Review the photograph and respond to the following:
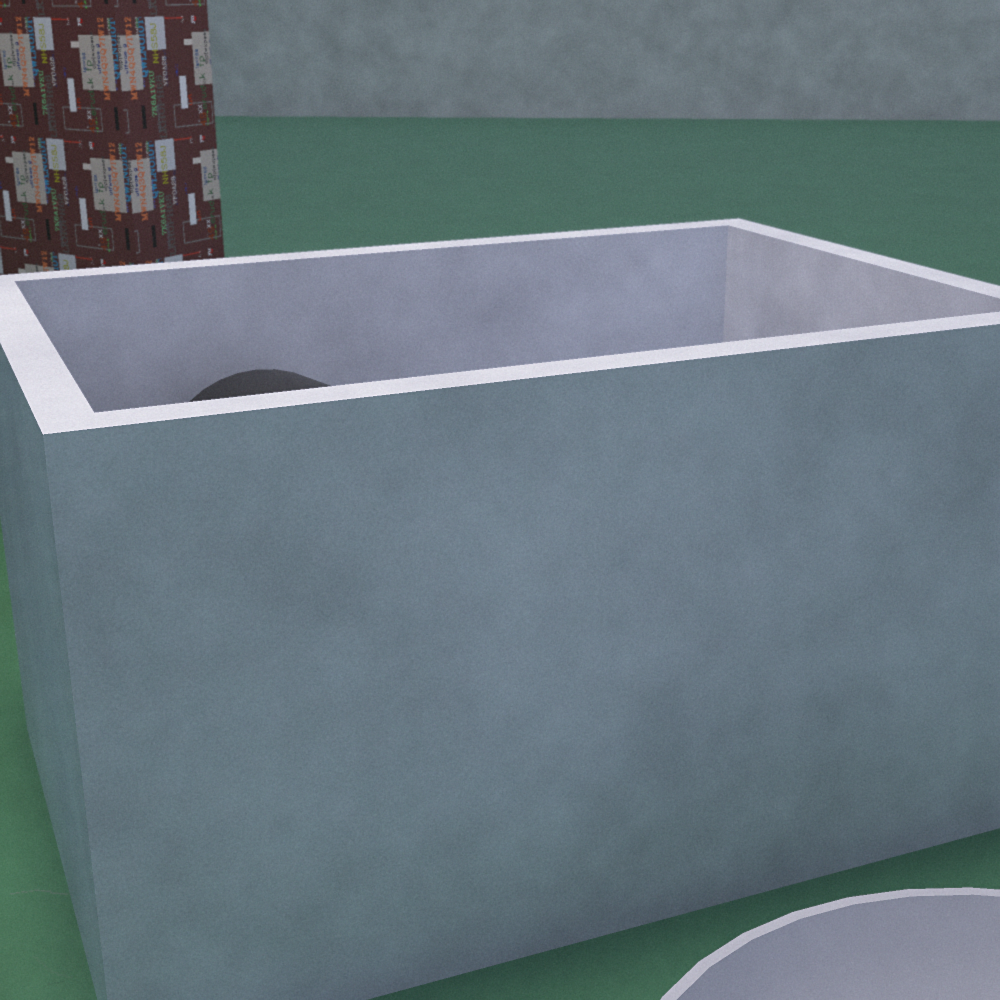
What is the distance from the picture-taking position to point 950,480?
432 millimetres

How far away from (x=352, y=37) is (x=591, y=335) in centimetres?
257.2

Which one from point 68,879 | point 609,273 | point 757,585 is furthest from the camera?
point 609,273

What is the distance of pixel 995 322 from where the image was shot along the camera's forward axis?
42.4cm

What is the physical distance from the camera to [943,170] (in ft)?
6.981

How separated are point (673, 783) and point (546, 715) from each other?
50 mm

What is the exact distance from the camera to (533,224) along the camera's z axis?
1.688 m

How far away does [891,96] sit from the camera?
2.868 m

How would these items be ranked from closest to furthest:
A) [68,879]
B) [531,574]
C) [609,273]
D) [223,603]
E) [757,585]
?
[223,603] → [531,574] → [757,585] → [68,879] → [609,273]

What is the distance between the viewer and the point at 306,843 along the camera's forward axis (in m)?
0.384

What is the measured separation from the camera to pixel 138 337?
1.690 ft

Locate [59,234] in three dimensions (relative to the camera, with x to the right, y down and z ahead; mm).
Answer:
(-212, -128, 715)

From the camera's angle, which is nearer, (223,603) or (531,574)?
(223,603)

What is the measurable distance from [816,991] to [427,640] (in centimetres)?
12.6

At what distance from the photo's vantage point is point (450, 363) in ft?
1.851

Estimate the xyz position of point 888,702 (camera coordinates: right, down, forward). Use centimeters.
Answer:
(11.8, 6.1, 45.0)

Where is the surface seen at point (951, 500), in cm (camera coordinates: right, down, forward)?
(13.2, 0.0, 43.5)

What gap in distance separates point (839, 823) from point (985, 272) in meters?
1.050

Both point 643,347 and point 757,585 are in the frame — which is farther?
point 643,347

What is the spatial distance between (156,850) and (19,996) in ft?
0.264

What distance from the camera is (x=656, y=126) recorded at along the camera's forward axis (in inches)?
109.83

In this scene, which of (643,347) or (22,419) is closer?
(22,419)

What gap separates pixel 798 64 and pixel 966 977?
2.732m
